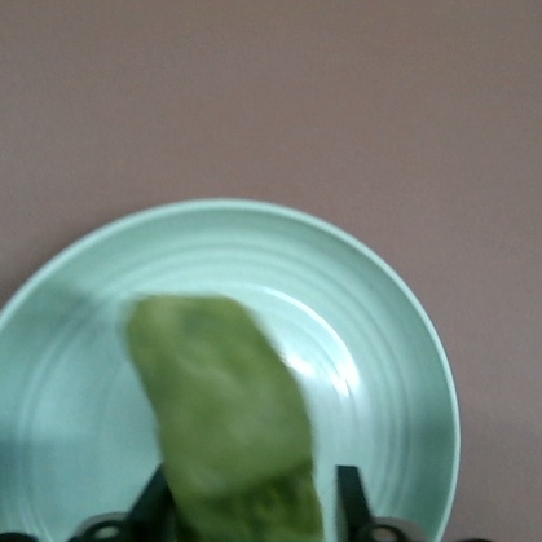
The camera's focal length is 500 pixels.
- the lettuce seen at 228,439 depth value: 0.13 m
- TCP correction for the lettuce seen at 228,439: 0.01 m left and 0.03 m up
